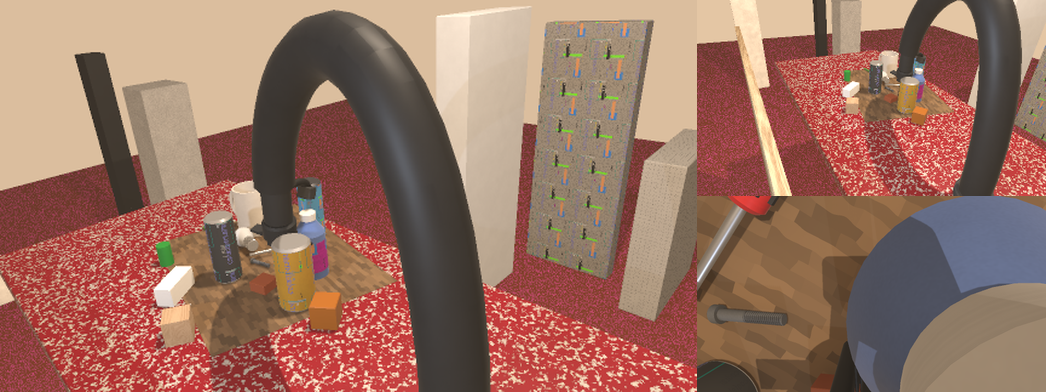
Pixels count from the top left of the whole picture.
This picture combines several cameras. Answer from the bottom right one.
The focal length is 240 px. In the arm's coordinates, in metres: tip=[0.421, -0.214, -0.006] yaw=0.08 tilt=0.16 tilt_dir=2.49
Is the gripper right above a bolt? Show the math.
Bolt: at (741, 316)
Where the gripper would land: (866, 343)
Gap right in the picture ≈ -0.076 m
Gap up in the picture ≈ 0.019 m
Picture right, in the arm's axes = (cos(yaw), sin(yaw)) = (cos(0.08), sin(0.08)) = (0.997, 0.080)
Picture up, in the arm's axes = (-sin(yaw), cos(yaw)) = (-0.080, 0.997)
Move = gap right × picture right + gap up × picture up = -0.076 × (0.997, 0.080) + 0.019 × (-0.080, 0.997) = (-0.077, 0.013) m
Goal = tip + move = (0.421, -0.214) + (-0.077, 0.013) = (0.344, -0.201) m
Distance to move = √((-0.077)² + 0.013²) = 0.078 m
Lined up (within 0.02 m)? 0.078 ≥ 0.02, so no
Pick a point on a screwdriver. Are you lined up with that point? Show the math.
Screwdriver: at (744, 202)
Where the gripper would land: (866, 343)
Gap right in the picture ≈ -0.055 m
Gap up in the picture ≈ 0.081 m
Picture right, in the arm's axes = (cos(yaw), sin(yaw)) = (cos(0.08), sin(0.08)) = (0.997, 0.080)
Picture up, in the arm's axes = (-sin(yaw), cos(yaw)) = (-0.080, 0.997)
Move = gap right × picture right + gap up × picture up = -0.055 × (0.997, 0.080) + 0.081 × (-0.080, 0.997) = (-0.061, 0.076) m
Goal = tip + move = (0.421, -0.214) + (-0.061, 0.076) = (0.360, -0.138) m
Distance to move = √((-0.061)² + 0.076²) = 0.097 m
Lined up (within 0.02 m)? 0.097 ≥ 0.02, so no
